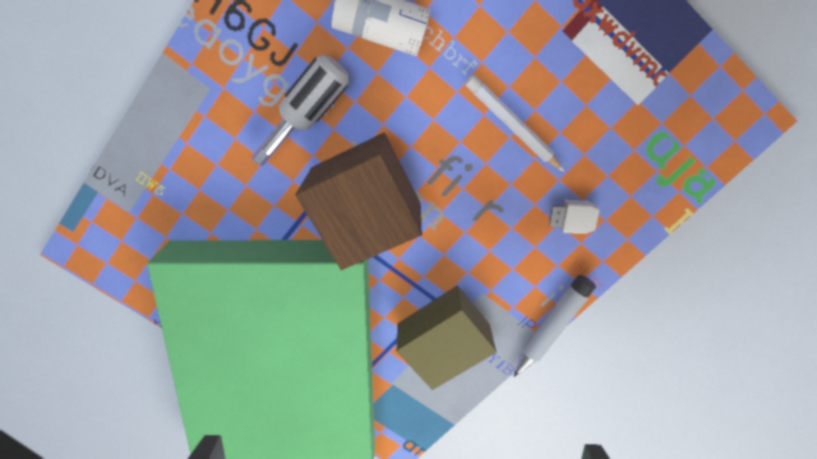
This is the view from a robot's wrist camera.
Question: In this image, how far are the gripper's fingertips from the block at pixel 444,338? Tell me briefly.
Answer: Estimated at 24.5 cm.

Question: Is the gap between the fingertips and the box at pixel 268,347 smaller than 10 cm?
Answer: no

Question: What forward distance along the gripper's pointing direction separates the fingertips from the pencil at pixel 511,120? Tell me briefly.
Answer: Approx. 24.0 cm.

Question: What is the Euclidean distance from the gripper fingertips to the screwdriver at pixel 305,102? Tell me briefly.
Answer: approx 23.3 cm

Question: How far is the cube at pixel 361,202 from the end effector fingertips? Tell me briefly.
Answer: It measures 19.5 cm.

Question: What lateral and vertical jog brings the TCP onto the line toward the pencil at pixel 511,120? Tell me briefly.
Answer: About 6.2 cm right and 0.9 cm up.

